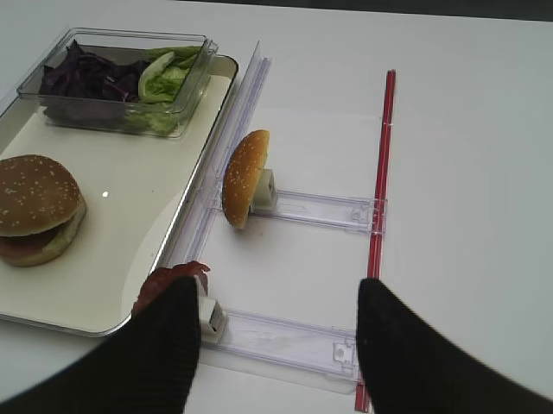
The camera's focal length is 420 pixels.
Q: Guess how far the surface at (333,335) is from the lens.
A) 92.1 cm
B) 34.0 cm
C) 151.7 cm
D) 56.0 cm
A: B) 34.0 cm
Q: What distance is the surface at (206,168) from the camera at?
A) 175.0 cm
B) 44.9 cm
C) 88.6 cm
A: B) 44.9 cm
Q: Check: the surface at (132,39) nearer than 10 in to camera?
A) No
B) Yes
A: A) No
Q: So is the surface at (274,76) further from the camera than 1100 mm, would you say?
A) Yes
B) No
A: B) No
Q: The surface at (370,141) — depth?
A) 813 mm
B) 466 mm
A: B) 466 mm
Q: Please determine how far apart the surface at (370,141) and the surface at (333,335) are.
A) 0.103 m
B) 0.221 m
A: B) 0.221 m
